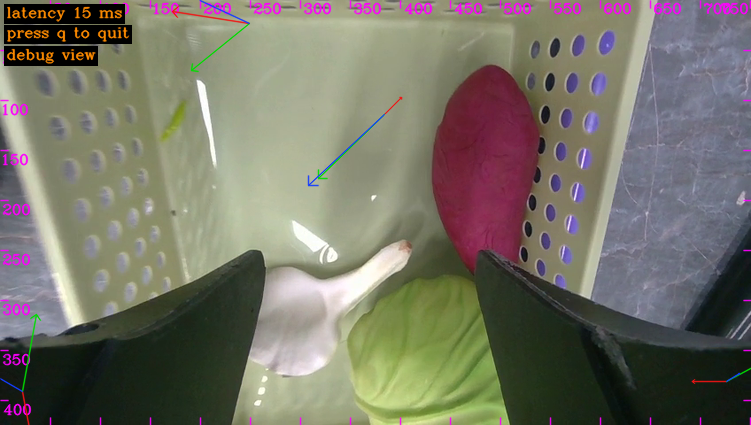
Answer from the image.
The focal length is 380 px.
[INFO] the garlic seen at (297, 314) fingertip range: 8.5 cm.
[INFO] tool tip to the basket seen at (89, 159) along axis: 2.6 cm.
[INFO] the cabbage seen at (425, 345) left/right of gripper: Right.
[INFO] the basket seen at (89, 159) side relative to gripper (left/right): Left.
